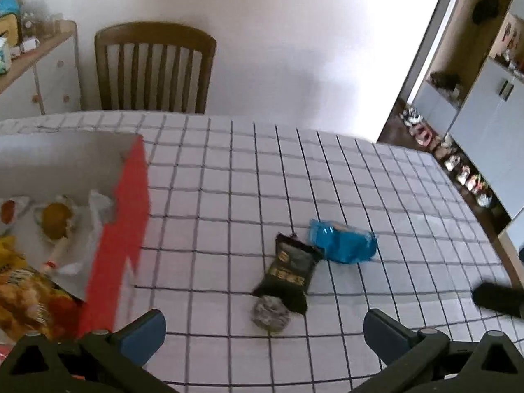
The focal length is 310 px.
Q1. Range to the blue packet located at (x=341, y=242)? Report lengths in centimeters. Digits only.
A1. 32.8

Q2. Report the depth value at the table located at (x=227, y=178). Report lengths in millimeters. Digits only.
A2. 402

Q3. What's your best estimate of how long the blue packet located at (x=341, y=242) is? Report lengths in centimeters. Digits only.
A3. 7.9

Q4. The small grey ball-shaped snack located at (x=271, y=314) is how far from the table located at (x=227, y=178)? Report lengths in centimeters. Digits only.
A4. 20.9

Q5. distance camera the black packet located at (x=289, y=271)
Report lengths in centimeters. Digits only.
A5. 30.0

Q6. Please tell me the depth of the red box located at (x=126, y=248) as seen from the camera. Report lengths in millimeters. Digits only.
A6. 249

